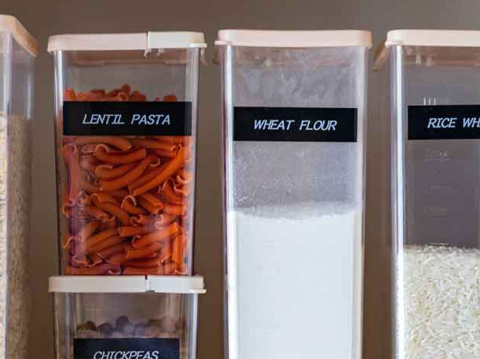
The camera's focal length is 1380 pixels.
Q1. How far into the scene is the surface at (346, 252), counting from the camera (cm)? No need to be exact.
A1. Estimated at 86 centimeters.

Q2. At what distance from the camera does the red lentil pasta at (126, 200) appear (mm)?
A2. About 862 millimeters from the camera.

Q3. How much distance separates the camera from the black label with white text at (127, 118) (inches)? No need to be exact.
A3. I'd say 34 inches.

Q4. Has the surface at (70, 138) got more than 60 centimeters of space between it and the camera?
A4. yep

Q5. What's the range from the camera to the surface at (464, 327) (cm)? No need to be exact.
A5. Looks like 86 centimeters.

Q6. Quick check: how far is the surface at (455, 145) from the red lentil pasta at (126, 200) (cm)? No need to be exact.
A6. I'd say 21 centimeters.

